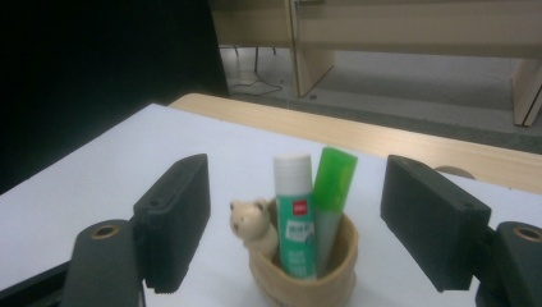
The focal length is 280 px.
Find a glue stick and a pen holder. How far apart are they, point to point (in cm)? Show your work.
Glue stick: pixel (292, 164), depth ≈ 17.8 cm
Pen holder: pixel (288, 291), depth ≈ 17.3 cm
Difference in the image plane ≈ 7.9 cm
Depth difference = 17.8 - 17.3 = 0.5 cm
Straight-line distance = √(difference in the image plane² + depth difference²) = √(7.9² + 0.5²) = 7.9 cm
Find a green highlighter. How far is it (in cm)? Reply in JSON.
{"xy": [338, 163], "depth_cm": 18.1}
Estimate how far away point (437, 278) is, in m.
0.074
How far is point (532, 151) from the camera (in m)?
1.218
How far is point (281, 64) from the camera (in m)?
2.362
